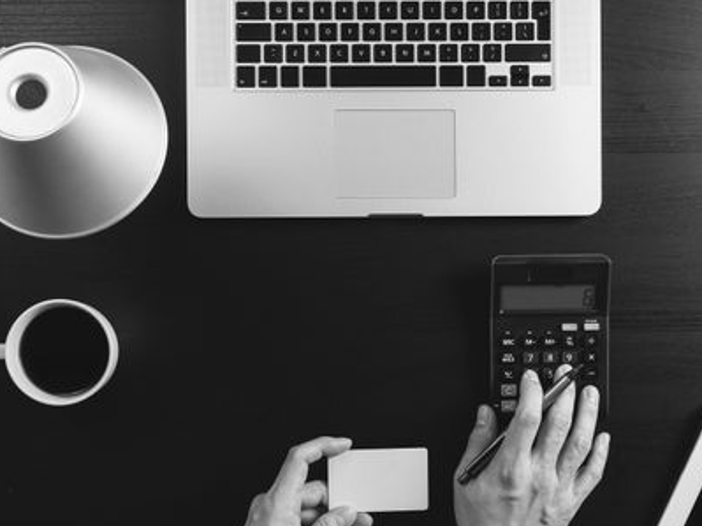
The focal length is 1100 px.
Not the length, the width: how wide is the calculator, in cm? No need to be exact. -> The real width of the calculator is roughly 11 cm.
Can u tell how long the pen is
Report lengths in cm. No need to be exact. -> The real-world length of the pen comes to approximately 15 cm.
How long is the calculator, in cm? No need to be exact. -> The estimate for the length of the calculator is 15 cm.
Measure the straight-line distance from the white mug at pixel (16, 361) to the pen at pixel (498, 440). Report lengths in cm. No need to be exact. -> From the white mug at pixel (16, 361) to the pen at pixel (498, 440) it is 41 cm.
